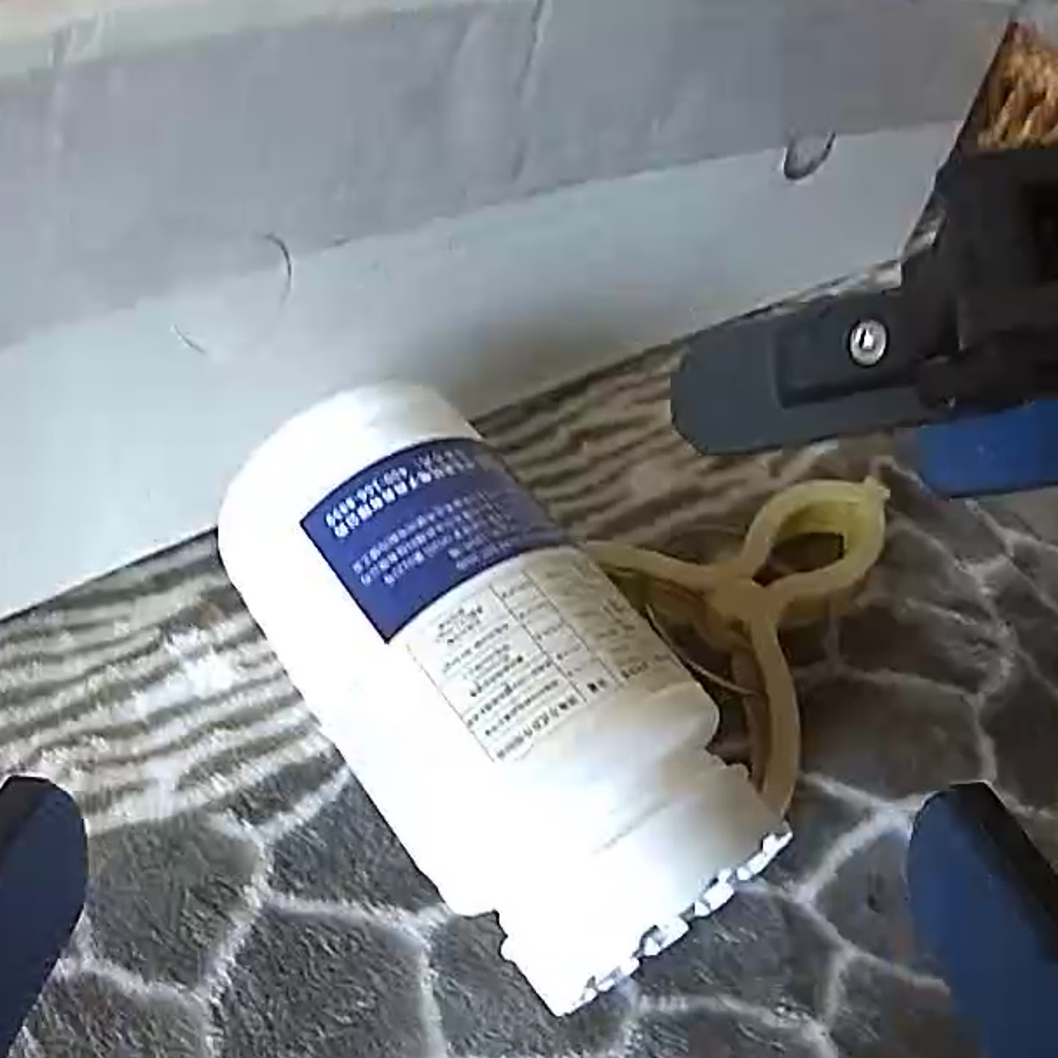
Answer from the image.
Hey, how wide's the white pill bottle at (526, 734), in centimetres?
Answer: about 4.4 cm
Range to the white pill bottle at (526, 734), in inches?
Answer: about 5.2 in
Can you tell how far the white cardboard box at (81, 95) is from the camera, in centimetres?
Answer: about 11.6 cm
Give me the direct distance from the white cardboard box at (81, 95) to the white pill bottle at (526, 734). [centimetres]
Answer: about 9.6 cm
